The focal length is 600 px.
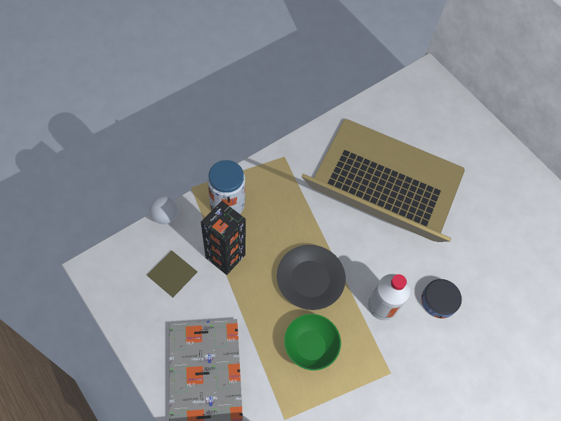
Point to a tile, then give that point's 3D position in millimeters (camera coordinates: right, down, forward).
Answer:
[172, 274], at (-247, 145, 1367)

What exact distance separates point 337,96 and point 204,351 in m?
1.65

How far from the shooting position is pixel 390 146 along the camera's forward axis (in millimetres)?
1551

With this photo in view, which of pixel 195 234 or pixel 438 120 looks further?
pixel 438 120

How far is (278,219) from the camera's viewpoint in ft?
4.75

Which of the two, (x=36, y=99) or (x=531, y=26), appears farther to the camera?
(x=36, y=99)

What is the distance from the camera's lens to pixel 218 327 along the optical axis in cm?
130.7

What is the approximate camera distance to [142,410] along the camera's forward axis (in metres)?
2.01

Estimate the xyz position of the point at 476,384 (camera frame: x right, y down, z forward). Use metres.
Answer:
(0.424, 0.377, 1.298)

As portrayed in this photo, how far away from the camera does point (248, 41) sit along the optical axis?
109.13 inches

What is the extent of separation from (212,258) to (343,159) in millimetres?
429

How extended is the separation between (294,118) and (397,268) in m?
1.31

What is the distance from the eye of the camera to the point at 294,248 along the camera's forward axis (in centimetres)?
141.8

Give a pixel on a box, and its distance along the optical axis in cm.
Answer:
(224, 237), 120.6 cm

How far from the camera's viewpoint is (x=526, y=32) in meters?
1.40

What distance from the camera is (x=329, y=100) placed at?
104.17 inches

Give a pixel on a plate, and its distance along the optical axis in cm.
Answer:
(311,277), 138.3 cm

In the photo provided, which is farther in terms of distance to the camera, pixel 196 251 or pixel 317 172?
pixel 317 172

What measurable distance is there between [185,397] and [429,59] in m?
1.13

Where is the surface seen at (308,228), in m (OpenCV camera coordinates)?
(0.068, 0.043, 1.444)

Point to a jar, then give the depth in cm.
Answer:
(226,185), 132.0 cm
